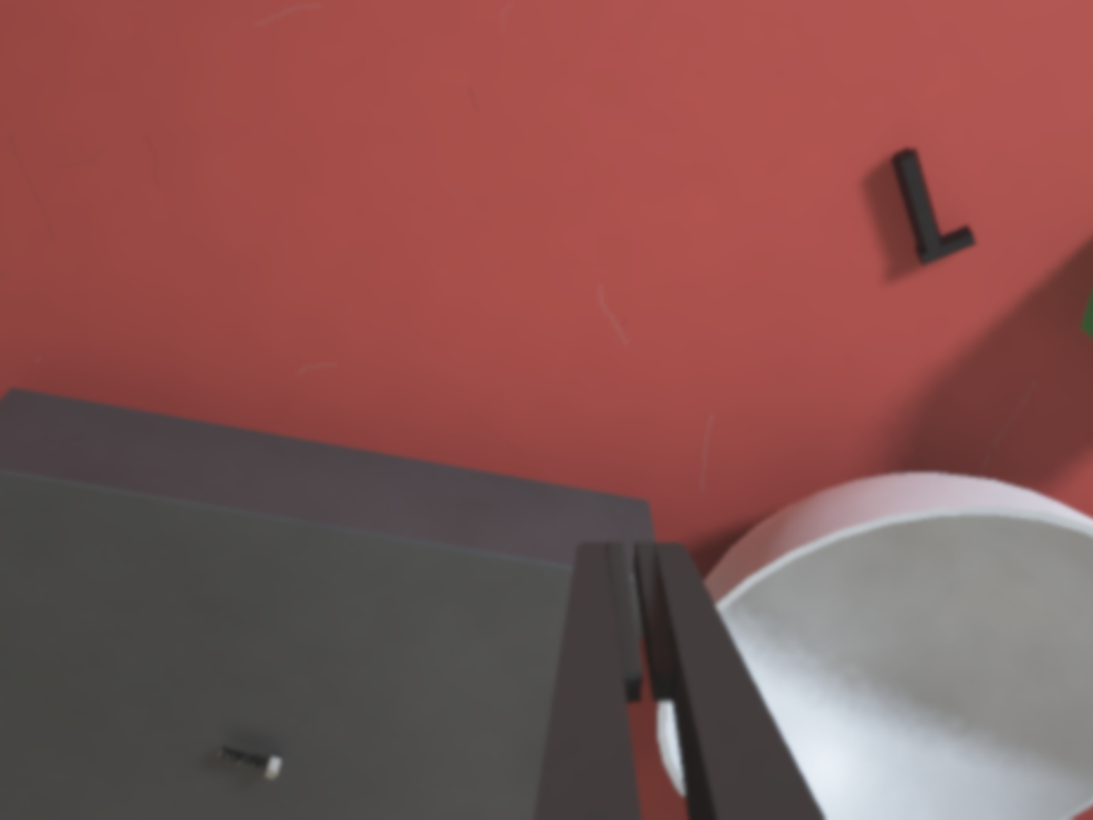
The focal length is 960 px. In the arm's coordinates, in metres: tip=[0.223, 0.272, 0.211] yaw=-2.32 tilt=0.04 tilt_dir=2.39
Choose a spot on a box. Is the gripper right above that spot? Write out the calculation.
Box: at (257, 619)
Where the gripper would land: (570, 102)
Gap right in the image ≈ -0.108 m
Gap up in the image ≈ -0.162 m
Image right, in the arm's axes = (cos(yaw), sin(yaw)) = (cos(-2.32), sin(-2.32)) = (-0.681, -0.732)
Image up, in the arm's axes = (-sin(yaw), cos(yaw)) = (0.732, -0.681)
Move = gap right · image right + gap up · image up = -0.108 · (-0.681, -0.732) + (-0.162) · (0.732, -0.681) = (-0.045, 0.189) m
Goal = tip + move = (0.223, 0.272) + (-0.045, 0.189) = (0.178, 0.461) m
Length of the move = √((-0.045)² + 0.189²) = 0.194 m
Lined up (within 0.02 m)? 0.194 ≥ 0.02, so no
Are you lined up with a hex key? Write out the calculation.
Hex key: at (923, 212)
Where the gripper would land: (570, 102)
Gap right in the image ≈ 0.108 m
Gap up in the image ≈ -0.032 m
Image right, in the arm's axes = (cos(yaw), sin(yaw)) = (cos(-2.32), sin(-2.32)) = (-0.681, -0.732)
Image up, in the arm's axes = (-sin(yaw), cos(yaw)) = (0.732, -0.681)
Move = gap right · image right + gap up · image up = 0.108 · (-0.681, -0.732) + (-0.032) · (0.732, -0.681) = (-0.097, -0.057) m
Goal = tip + move = (0.223, 0.272) + (-0.097, -0.057) = (0.126, 0.215) m
Length of the move = √((-0.097)² + (-0.057)²) = 0.113 m
Lined up (within 0.02 m)? 0.113 ≥ 0.02, so no
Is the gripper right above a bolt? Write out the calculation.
Bolt: at (255, 761)
Where the gripper would land: (570, 102)
Gap right in the image ≈ -0.118 m
Gap up in the image ≈ -0.229 m
Image right, in the arm's axes = (cos(yaw), sin(yaw)) = (cos(-2.32), sin(-2.32)) = (-0.681, -0.732)
Image up, in the arm's axes = (-sin(yaw), cos(yaw)) = (0.732, -0.681)
Move = gap right · image right + gap up · image up = -0.118 · (-0.681, -0.732) + (-0.229) · (0.732, -0.681) = (-0.087, 0.242) m
Goal = tip + move = (0.223, 0.272) + (-0.087, 0.242) = (0.136, 0.514) m
Length of the move = √((-0.087)² + 0.242²) = 0.257 m
Lined up (within 0.02 m)? 0.257 ≥ 0.02, so no
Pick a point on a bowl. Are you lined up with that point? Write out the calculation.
Bowl: at (951, 650)
Where the gripper would land: (570, 102)
Gap right in the image ≈ 0.155 m
Gap up in the image ≈ -0.216 m
Image right, in the arm's axes = (cos(yaw), sin(yaw)) = (cos(-2.32), sin(-2.32)) = (-0.681, -0.732)
Image up, in the arm's axes = (-sin(yaw), cos(yaw)) = (0.732, -0.681)
Move = gap right · image right + gap up · image up = 0.155 · (-0.681, -0.732) + (-0.216) · (0.732, -0.681) = (-0.264, 0.034) m
Goal = tip + move = (0.223, 0.272) + (-0.264, 0.034) = (-0.041, 0.306) m
Length of the move = √((-0.264)² + 0.034²) = 0.266 m
Lined up (within 0.02 m)? 0.266 ≥ 0.02, so no
